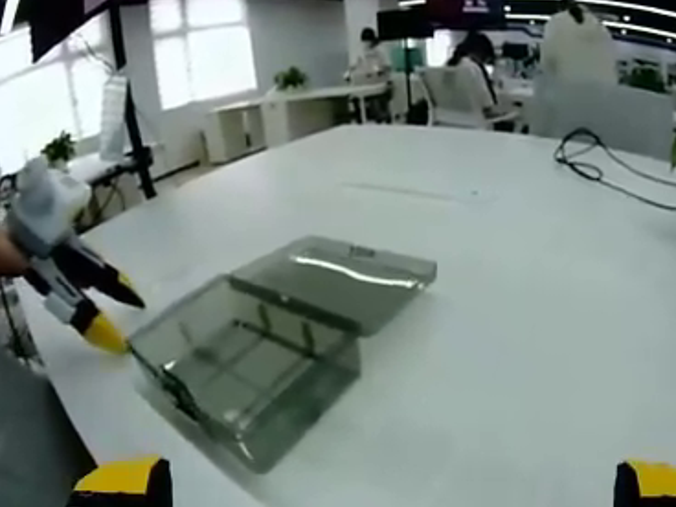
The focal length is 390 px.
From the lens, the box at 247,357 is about 31.2 cm away.
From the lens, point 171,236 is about 61.5 cm away.
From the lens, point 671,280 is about 30.8 cm away.
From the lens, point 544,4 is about 446.6 cm away.
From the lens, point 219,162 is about 484.0 cm away.
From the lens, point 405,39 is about 333.5 cm away.
